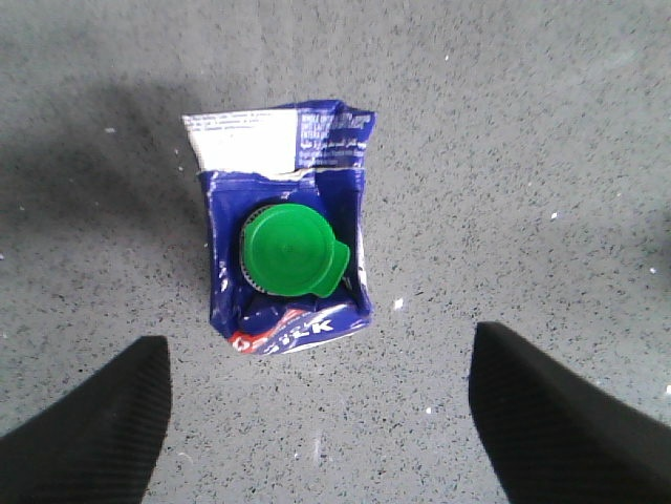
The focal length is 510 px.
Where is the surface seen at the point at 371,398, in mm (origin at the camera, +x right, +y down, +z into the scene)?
(24, 114, 346)

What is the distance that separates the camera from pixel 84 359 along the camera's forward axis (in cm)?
34.5

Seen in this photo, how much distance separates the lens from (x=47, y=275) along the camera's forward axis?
1.171 feet

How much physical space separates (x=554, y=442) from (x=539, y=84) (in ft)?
1.281

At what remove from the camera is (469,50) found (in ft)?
1.375

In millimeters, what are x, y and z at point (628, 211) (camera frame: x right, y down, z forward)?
(221, -13, 391)

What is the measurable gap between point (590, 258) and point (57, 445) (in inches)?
15.07

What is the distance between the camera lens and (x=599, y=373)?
358 mm

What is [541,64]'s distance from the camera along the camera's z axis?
1.376 feet

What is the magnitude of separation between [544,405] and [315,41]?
0.381 meters

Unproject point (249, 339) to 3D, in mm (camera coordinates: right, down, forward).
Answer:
(-32, 40, 188)

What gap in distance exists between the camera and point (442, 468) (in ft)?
1.107

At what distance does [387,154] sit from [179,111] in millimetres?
161

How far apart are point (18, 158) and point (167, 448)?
232 millimetres

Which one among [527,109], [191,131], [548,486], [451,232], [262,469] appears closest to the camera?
[548,486]

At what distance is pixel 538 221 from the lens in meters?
0.385

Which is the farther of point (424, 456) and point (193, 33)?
point (193, 33)

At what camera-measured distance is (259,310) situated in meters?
0.183

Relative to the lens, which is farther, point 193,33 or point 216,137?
point 193,33

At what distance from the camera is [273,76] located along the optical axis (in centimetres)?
40.4

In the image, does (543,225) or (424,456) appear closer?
(424,456)

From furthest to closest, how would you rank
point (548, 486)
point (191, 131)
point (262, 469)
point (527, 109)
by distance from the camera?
point (527, 109), point (262, 469), point (191, 131), point (548, 486)

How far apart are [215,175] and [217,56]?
0.871 ft
